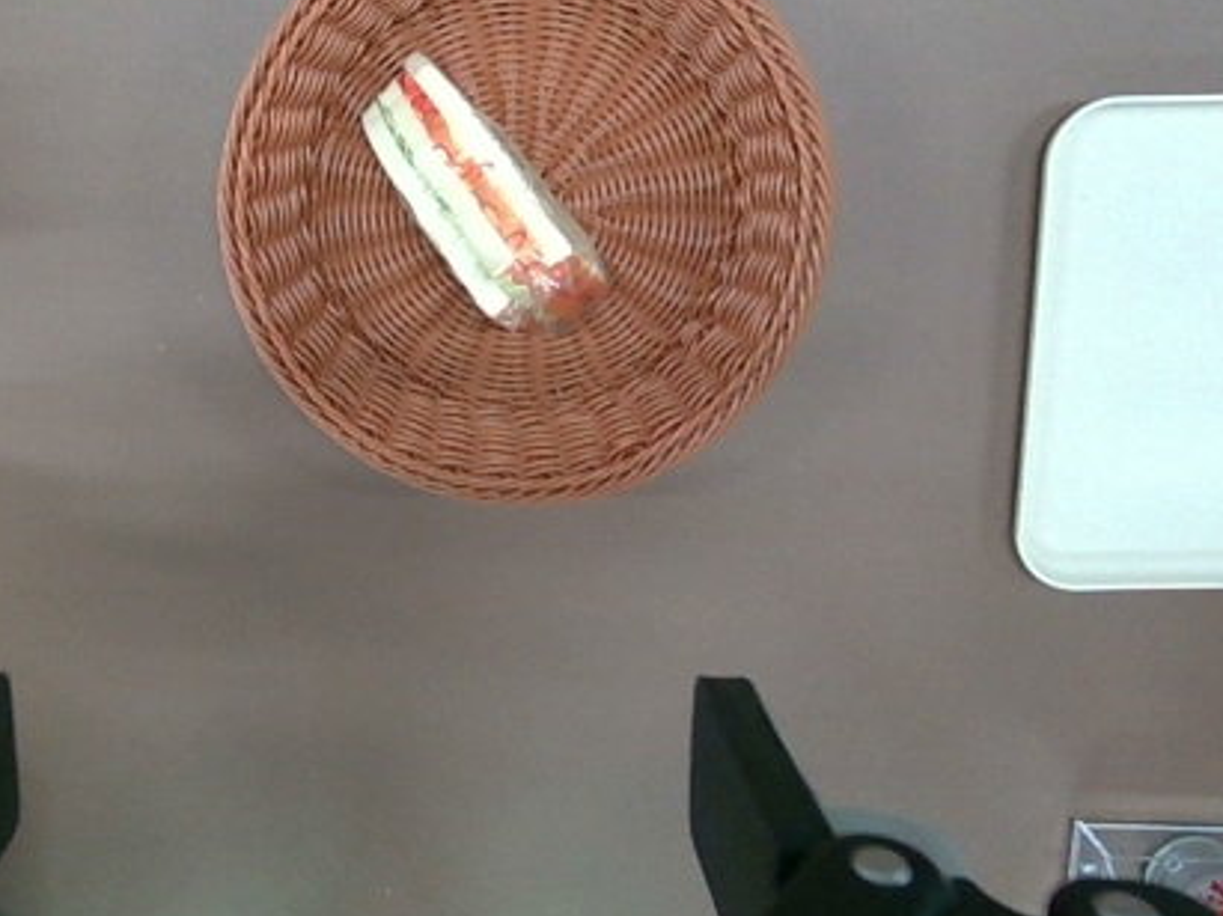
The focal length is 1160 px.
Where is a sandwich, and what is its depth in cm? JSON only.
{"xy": [477, 194], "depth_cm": 51.0}
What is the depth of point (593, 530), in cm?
64.2
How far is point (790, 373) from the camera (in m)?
0.620
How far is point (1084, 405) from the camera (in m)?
0.614
